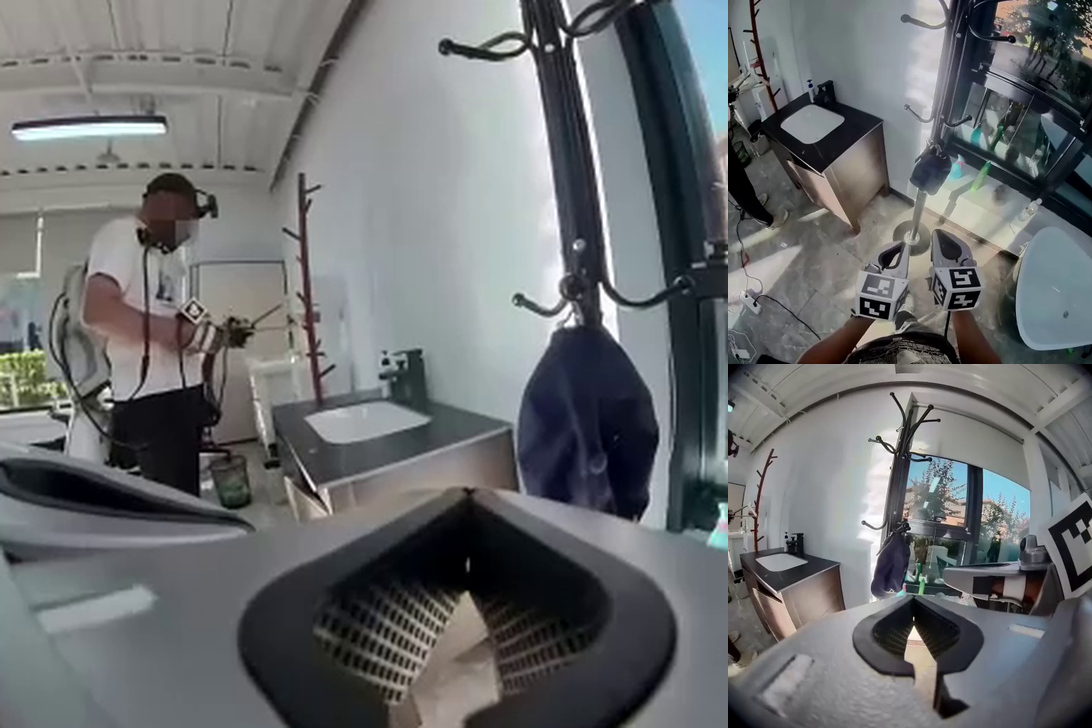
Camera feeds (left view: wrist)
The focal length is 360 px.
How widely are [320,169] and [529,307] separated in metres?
2.153

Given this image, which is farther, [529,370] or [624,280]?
[529,370]

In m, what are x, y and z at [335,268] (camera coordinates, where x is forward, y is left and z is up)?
(2.007, 0.171, 0.525)

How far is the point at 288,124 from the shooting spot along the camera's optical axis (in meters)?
2.779

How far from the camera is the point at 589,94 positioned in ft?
1.523

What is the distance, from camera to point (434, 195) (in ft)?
3.239

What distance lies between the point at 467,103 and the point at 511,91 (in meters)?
0.172

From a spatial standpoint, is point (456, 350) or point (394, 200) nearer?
point (456, 350)

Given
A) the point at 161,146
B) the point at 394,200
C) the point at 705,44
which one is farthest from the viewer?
the point at 161,146

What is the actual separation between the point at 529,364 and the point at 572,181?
19.36 inches

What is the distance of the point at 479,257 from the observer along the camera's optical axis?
32.70 inches

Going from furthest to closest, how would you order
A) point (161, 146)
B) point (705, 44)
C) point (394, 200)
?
point (161, 146) > point (394, 200) > point (705, 44)

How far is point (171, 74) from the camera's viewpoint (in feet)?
6.754

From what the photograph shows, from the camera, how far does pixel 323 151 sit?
2111 mm

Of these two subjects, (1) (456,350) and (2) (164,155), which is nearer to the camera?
(1) (456,350)

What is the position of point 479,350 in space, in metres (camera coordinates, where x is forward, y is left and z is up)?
(0.882, -0.293, 0.033)

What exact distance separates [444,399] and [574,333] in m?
0.857

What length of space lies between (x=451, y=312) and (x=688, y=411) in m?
0.669

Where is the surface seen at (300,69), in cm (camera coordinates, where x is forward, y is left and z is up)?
(206.3, 56.3, 196.9)

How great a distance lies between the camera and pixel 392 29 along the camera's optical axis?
3.775ft

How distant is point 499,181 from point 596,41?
1.307 feet

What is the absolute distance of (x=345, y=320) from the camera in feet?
6.461

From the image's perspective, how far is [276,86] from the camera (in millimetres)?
2305
